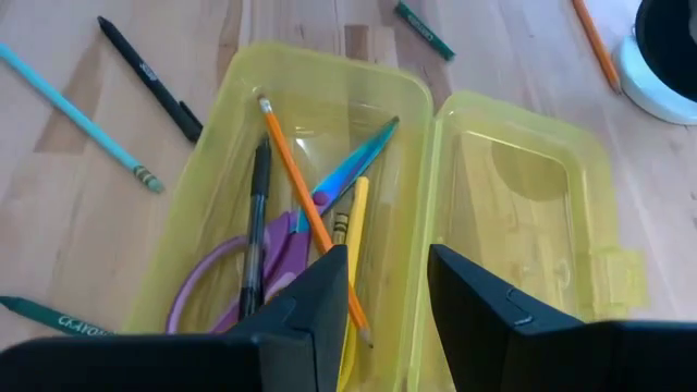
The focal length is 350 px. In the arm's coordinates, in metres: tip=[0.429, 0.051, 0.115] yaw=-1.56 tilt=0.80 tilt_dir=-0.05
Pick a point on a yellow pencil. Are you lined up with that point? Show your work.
Yellow pencil: at (351, 235)
Spot straight below the gripper: (358, 309)
Gap right in the picture ≈ -0.006 m
Gap up in the picture ≈ 0.045 m
Picture right, in the arm's axes = (cos(yaw), sin(yaw)) = (cos(-1.56), sin(-1.56)) = (0.011, -1.000)
Picture up, in the arm's axes = (-sin(yaw), cos(yaw)) = (1.000, 0.011)
Move = gap right · picture right + gap up · picture up = -0.006 · (0.011, -1.000) + 0.045 · (1.000, 0.011) = (0.045, 0.006) m
New position = tip + move = (0.429, 0.051) + (0.045, 0.006) = (0.474, 0.057) m
Length of the move = √(0.045² + 0.006²) = 0.045 m
Lined up (within 0.02 m)? 0.045 ≥ 0.02, so no
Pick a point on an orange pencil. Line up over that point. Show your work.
Orange pencil: at (310, 212)
Spot straight below the gripper: (358, 309)
Gap right in the picture ≈ -0.032 m
Gap up in the picture ≈ 0.056 m
Picture right, in the arm's axes = (cos(yaw), sin(yaw)) = (cos(-1.56), sin(-1.56)) = (0.011, -1.000)
Picture up, in the arm's axes = (-sin(yaw), cos(yaw)) = (1.000, 0.011)
Move = gap right · picture right + gap up · picture up = -0.032 · (0.011, -1.000) + 0.056 · (1.000, 0.011) = (0.056, 0.033) m
New position = tip + move = (0.429, 0.051) + (0.056, 0.033) = (0.485, 0.084) m
Length of the move = √(0.056² + 0.033²) = 0.065 m
Lined up before moving (within 0.02 m)? 0.065 ≥ 0.02, so no
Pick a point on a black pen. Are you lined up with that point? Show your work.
Black pen: at (258, 222)
Spot straight below the gripper: (358, 309)
Gap right in the picture ≈ -0.064 m
Gap up in the picture ≈ 0.050 m
Picture right, in the arm's axes = (cos(yaw), sin(yaw)) = (cos(-1.56), sin(-1.56)) = (0.011, -1.000)
Picture up, in the arm's axes = (-sin(yaw), cos(yaw)) = (1.000, 0.011)
Move = gap right · picture right + gap up · picture up = -0.064 · (0.011, -1.000) + 0.050 · (1.000, 0.011) = (0.049, 0.065) m
New position = tip + move = (0.429, 0.051) + (0.049, 0.065) = (0.478, 0.116) m
Length of the move = √(0.049² + 0.065²) = 0.081 m
Lined up (within 0.02 m)? 0.081 ≥ 0.02, so no
